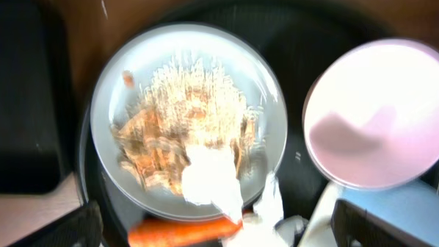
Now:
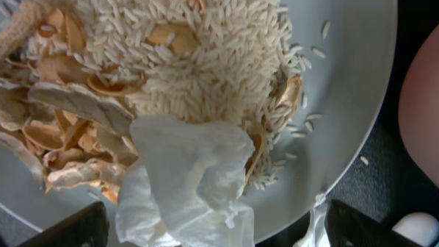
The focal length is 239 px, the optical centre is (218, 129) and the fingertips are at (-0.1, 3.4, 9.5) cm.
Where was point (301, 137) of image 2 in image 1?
[261, 146]
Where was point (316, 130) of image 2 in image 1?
[267, 143]
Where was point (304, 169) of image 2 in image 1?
[265, 162]
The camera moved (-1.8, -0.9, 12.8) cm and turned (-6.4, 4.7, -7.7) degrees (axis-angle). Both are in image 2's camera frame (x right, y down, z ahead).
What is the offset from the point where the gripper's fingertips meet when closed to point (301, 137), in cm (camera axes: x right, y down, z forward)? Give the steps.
Match in image 1: (261, 146)
Lens distortion: small
Corrected for the turn = (261, 146) rotated by (6.4, -4.7, 7.7) degrees = (240, 124)
Shift in x = 240 − 301 = -61 px
Pixels from centre = 240 − 218 = 22 px
Depth = (focal length × move right − pixels from centre × move ahead) ÷ shift = (239 × (-1.8) − 22 × 12.8) ÷ (-61) = (-430.2 − 281.6) ÷ (-61) = -711.8 ÷ (-61) = 11.7 cm
Right of the camera = (x − centre x) × depth ÷ focal length = (301 − 218) × 11.7 ÷ 239 = 4.1 cm
Down from the camera = (y − centre y) × depth ÷ focal length = (137 − 129) × 11.7 ÷ 239 = 0.4 cm
From the fingertips = (right, down, depth) − fingertips = (4.1, 0.4, 11.7) − (-0.1, 3.4, 9.5) = (4.2, -3.0, 2.2) cm
If I closed now, would that point be between the fingertips? no
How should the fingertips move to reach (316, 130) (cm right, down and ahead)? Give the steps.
Match in image 1: (267, 143)
Lens distortion: small
Corrected for the turn = (267, 143) rotated by (6.4, -4.7, 7.7) degrees = (246, 121)
Shift in x = 246 − 316 = -70 px
Pixels from centre = 246 − 218 = 28 px
Depth = (focal length × move right − pixels from centre × move ahead) ÷ shift = (239 × (-1.8) − 28 × 12.8) ÷ (-70) = (-430.2 − 358.4) ÷ (-70) = -788.6 ÷ (-70) = 11.3 cm
Right of the camera = (x − centre x) × depth ÷ focal length = (316 − 218) × 11.3 ÷ 239 = 4.6 cm
Down from the camera = (y − centre y) × depth ÷ focal length = (130 − 129) × 11.3 ÷ 239 = 0.0 cm
From the fingertips = (right, down, depth) − fingertips = (4.6, 0.0, 11.3) − (-0.1, 3.4, 9.5) = (4.7, -3.4, 1.8) cm
If I closed now, would that point be between the fingertips? no
